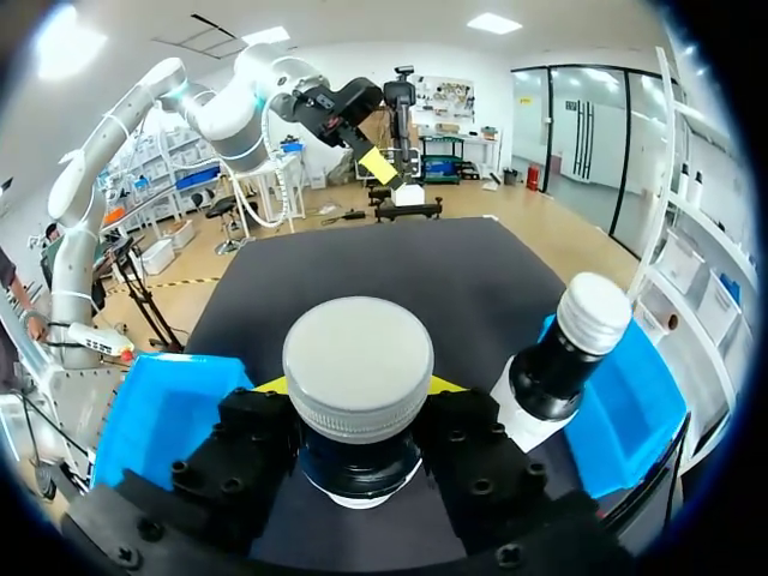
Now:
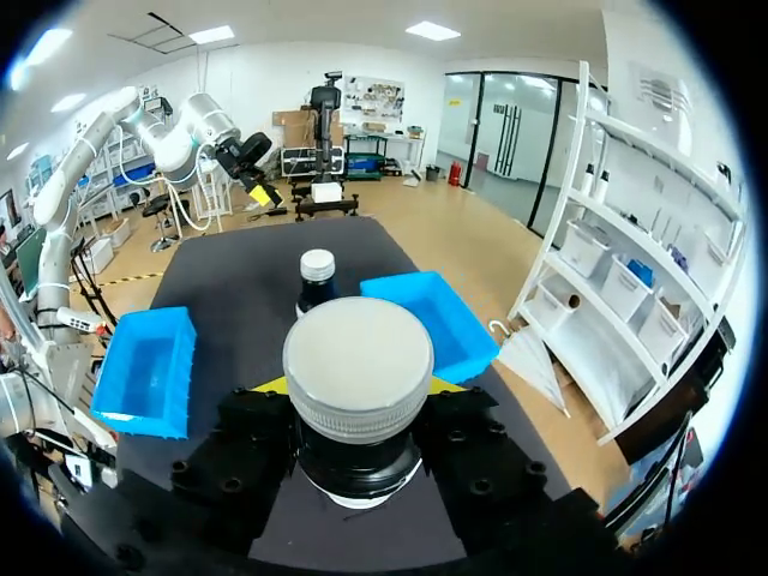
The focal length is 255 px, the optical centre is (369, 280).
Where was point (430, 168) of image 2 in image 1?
[507, 171]
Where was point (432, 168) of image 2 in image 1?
[510, 171]
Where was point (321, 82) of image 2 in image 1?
[391, 78]
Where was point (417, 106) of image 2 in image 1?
[488, 105]
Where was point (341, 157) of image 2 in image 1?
[417, 160]
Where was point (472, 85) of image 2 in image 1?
[540, 81]
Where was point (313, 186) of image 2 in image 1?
[393, 189]
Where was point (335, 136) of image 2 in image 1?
[411, 135]
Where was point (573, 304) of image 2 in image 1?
[671, 325]
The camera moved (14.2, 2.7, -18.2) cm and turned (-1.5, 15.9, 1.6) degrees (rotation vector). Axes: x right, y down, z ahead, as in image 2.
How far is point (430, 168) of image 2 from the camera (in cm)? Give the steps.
In image 1: (507, 171)
Lens distortion: too large to triangulate
Estimated depth ≈ 426.6 cm
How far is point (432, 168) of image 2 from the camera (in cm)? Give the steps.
In image 1: (510, 171)
Lens distortion: too large to triangulate
Estimated depth ≈ 423.1 cm
